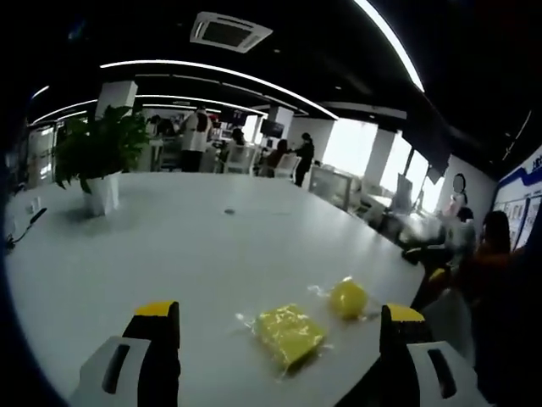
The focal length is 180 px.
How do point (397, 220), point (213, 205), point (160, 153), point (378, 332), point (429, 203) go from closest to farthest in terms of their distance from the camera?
point (378, 332), point (213, 205), point (397, 220), point (160, 153), point (429, 203)

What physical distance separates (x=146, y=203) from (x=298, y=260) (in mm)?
539

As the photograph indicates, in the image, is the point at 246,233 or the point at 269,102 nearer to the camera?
the point at 246,233

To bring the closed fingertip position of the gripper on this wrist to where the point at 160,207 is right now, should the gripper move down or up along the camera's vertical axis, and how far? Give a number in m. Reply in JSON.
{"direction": "up", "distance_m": 0.098}

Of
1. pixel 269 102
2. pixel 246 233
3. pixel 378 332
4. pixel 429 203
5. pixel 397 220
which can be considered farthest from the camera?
pixel 269 102

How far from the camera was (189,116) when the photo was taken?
6.667ft

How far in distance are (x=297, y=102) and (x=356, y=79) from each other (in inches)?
112.67

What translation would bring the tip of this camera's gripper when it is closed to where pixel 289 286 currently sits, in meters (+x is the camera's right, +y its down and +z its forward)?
(0.022, 0.084, 0.234)

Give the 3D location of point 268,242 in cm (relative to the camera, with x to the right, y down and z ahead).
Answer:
(-3.1, 5.9, 49.4)

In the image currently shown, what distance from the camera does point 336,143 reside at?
16.840 feet

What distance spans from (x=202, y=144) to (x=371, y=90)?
3545mm

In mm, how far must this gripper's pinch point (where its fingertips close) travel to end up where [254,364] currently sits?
161

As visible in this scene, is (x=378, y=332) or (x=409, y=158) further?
(x=409, y=158)

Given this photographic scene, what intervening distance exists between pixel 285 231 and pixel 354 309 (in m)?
0.346

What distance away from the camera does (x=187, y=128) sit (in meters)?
2.080

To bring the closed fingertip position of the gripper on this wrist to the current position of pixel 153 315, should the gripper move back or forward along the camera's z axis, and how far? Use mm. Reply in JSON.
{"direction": "back", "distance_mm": 52}

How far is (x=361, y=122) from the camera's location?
4402 millimetres

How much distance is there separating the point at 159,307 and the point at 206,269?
0.269 m

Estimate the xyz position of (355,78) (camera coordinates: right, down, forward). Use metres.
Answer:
(1.508, -2.869, 2.502)

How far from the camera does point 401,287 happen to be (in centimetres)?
43.3

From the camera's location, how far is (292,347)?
0.194m

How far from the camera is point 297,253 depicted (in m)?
0.487

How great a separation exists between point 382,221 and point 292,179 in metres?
2.563

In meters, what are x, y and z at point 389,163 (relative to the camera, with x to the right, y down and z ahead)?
(2.900, -1.537, 3.917)

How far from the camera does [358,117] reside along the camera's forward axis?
4398 mm

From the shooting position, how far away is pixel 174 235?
0.398 metres

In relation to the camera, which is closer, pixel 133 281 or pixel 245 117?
pixel 133 281
